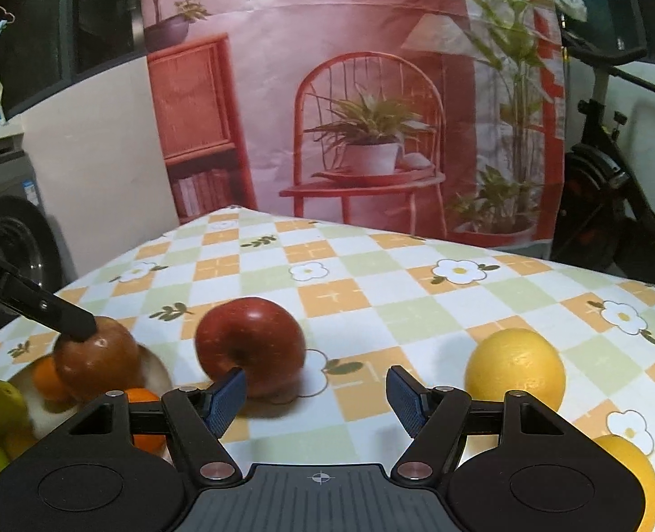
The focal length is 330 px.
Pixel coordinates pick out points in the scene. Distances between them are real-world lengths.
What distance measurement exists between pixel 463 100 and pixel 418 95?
0.469ft

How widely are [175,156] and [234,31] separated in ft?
1.122

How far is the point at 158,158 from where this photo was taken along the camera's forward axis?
3.237 feet

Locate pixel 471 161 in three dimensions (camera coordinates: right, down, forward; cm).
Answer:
(41.8, -31.1, 88.2)

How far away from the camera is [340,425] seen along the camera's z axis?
174 millimetres

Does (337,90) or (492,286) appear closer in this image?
(492,286)

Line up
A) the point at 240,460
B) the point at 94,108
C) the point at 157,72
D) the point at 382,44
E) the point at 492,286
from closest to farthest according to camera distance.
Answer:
the point at 240,460 → the point at 492,286 → the point at 157,72 → the point at 382,44 → the point at 94,108

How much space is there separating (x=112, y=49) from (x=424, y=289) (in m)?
1.366

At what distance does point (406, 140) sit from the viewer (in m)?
0.830

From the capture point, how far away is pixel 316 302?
293mm

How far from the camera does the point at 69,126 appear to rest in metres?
0.856

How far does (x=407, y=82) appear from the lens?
761 mm

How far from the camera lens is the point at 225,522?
0.040 metres

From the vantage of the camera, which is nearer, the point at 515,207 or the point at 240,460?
the point at 240,460

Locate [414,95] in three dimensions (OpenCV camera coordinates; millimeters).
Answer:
(228, -448, 779)

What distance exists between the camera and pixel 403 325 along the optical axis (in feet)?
0.825

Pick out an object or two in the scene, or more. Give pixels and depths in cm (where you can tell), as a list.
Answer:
- bowl (155,366): 19.2 cm
- printed backdrop (355,115): 78.1 cm
- washing machine (9,232)
- yellow citrus (514,369): 13.5 cm
- red apple (251,346): 17.3 cm

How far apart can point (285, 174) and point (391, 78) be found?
0.371 metres
